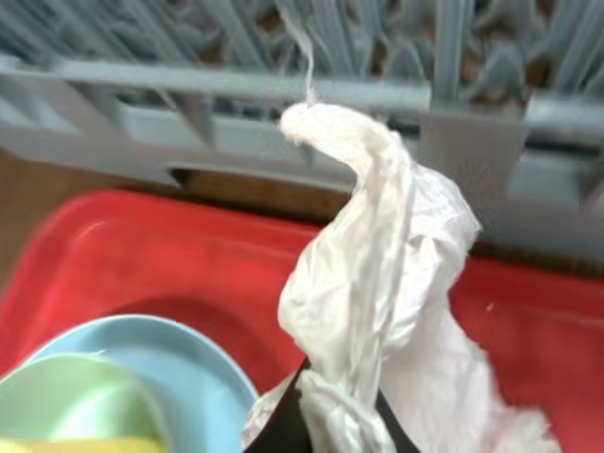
distance camera to the napkin @ (374, 252) = 8.6 cm
depth of the surface at (345, 283) = 8.4 cm
the surface at (318, 345) ↔ the napkin @ (374, 252) distance = 2.2 cm
